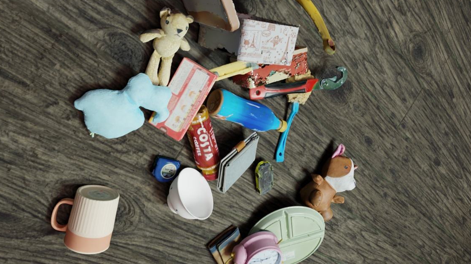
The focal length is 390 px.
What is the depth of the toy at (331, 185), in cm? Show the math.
Endpoints: (345, 148), (302, 202)
True size ~ 19.5 cm
Size in the image = sqrt((345 - 302)**2 + (202 - 148)**2) = 69 px
Depth = focal length * true size / size in the image = 390 * 19.5 / 69 = 110.2 cm
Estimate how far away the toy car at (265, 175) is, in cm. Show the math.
Endpoints: (262, 160), (265, 193)
True size ~ 8.6 cm
Size in the image = sqrt((265 - 262)**2 + (193 - 160)**2) = 33 px
Depth = focal length * true size / size in the image = 390 * 8.6 / 33 = 101.6 cm
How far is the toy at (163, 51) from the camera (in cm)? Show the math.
Endpoints: (193, 17), (152, 82)
True size ~ 14.6 cm
Size in the image = sqrt((193 - 152)**2 + (82 - 17)**2) = 77 px
Depth = focal length * true size / size in the image = 390 * 14.6 / 77 = 73.9 cm
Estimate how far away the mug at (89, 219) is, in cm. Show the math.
Endpoints: (86, 184), (86, 254)
True size ~ 13.3 cm
Size in the image = 254 - 184 = 70 px
Depth = focal length * true size / size in the image = 390 * 13.3 / 70 = 74.1 cm
